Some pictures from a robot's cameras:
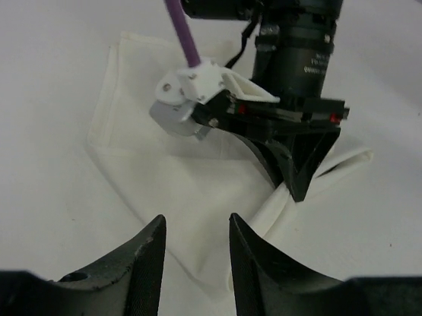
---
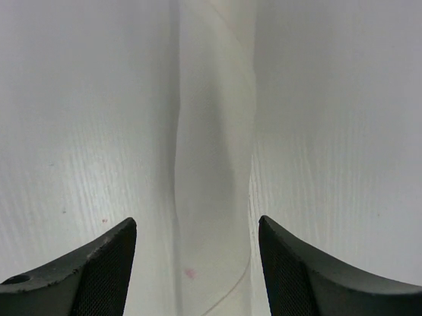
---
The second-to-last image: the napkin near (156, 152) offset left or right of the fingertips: Left 4 cm
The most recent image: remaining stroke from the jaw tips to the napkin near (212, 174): 6 cm
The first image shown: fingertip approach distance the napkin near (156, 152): 16 cm
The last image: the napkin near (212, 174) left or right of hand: Right
